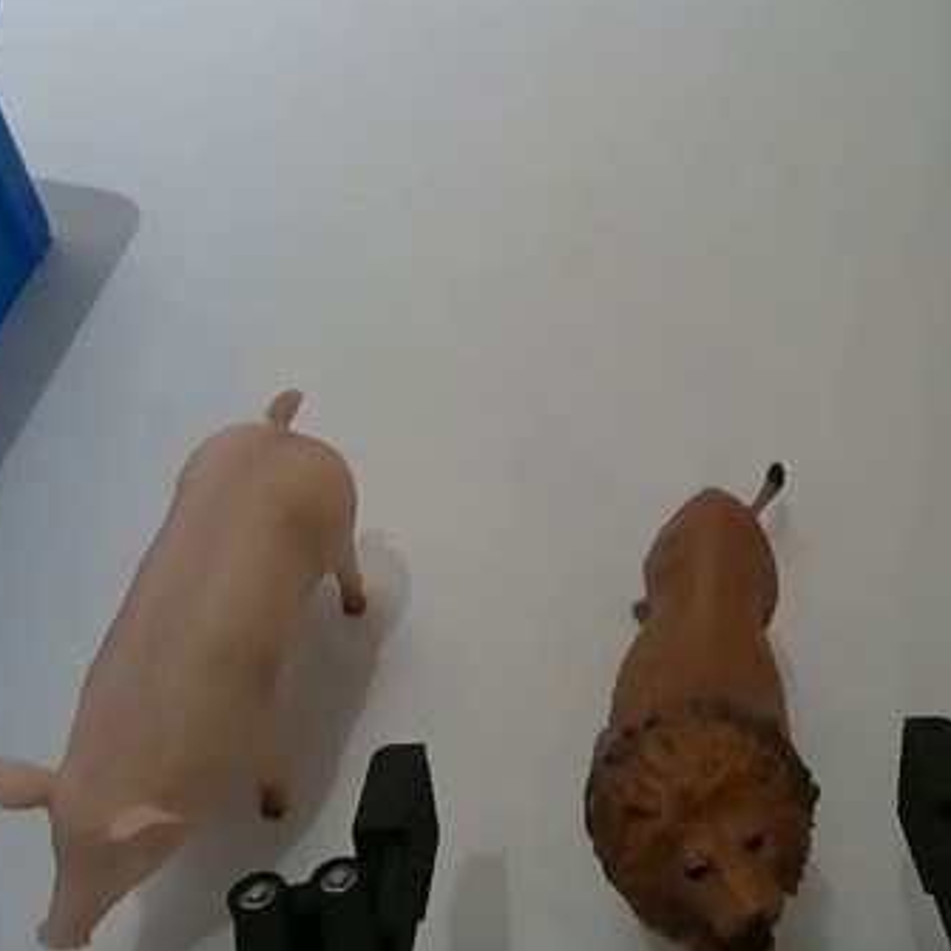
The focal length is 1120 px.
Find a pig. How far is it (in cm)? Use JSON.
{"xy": [174, 722], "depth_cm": 17.3}
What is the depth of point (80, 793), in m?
0.164
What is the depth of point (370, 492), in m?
0.255
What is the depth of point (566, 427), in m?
0.270
